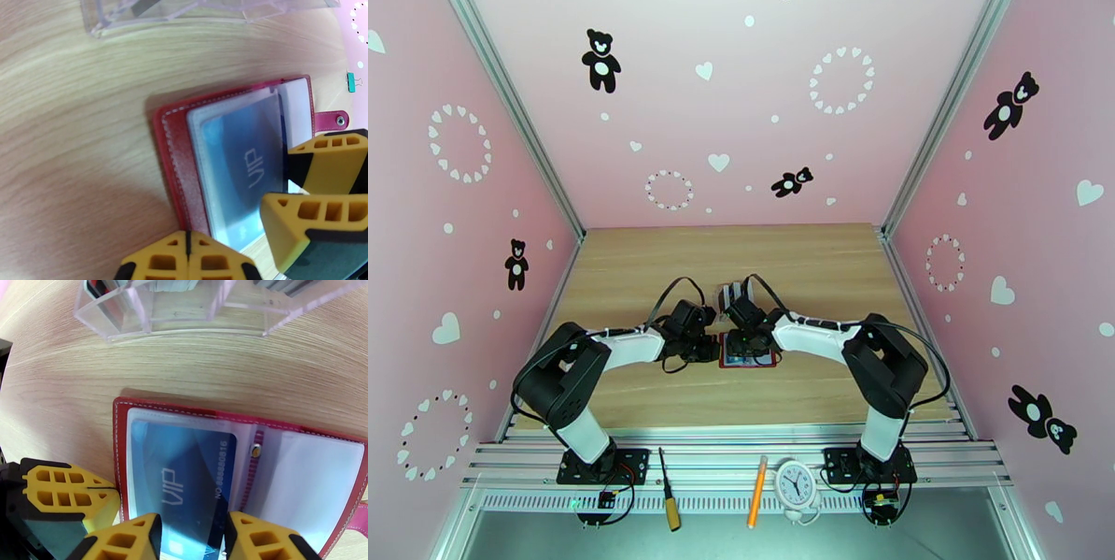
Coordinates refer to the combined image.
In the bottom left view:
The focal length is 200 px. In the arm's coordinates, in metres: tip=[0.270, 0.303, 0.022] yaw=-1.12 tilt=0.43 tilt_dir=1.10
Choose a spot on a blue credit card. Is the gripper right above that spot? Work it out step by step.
Blue credit card: at (184, 474)
Where the gripper would land: (194, 520)
Gap right in the picture ≈ -0.004 m
Gap up in the picture ≈ 0.025 m
Picture right, in the arm's axes = (cos(yaw), sin(yaw)) = (cos(-1.12), sin(-1.12)) = (0.436, -0.900)
Picture up, in the arm's axes = (-sin(yaw), cos(yaw)) = (0.900, 0.436)
Move = gap right · picture right + gap up · picture up = -0.004 · (0.436, -0.900) + 0.025 · (0.900, 0.436) = (0.021, 0.015) m
New position = tip + move = (0.270, 0.303) + (0.021, 0.015) = (0.291, 0.318) m
Length of the move = √(0.021² + 0.015²) = 0.026 m
Lined up (within 0.02 m)? 0.026 ≥ 0.02, so no
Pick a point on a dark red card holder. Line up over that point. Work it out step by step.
Dark red card holder: at (120, 464)
Where the gripper would land: (194, 520)
Gap right in the picture ≈ -0.047 m
Gap up in the picture ≈ 0.023 m
Picture right, in the arm's axes = (cos(yaw), sin(yaw)) = (cos(-1.12), sin(-1.12)) = (0.436, -0.900)
Picture up, in the arm's axes = (-sin(yaw), cos(yaw)) = (0.900, 0.436)
Move = gap right · picture right + gap up · picture up = -0.047 · (0.436, -0.900) + 0.023 · (0.900, 0.436) = (0.000, 0.052) m
New position = tip + move = (0.270, 0.303) + (0.000, 0.052) = (0.270, 0.355) m
Length of the move = √(0.000² + 0.052²) = 0.052 m
Lined up before moving (within 0.02 m)? 0.052 ≥ 0.02, so no
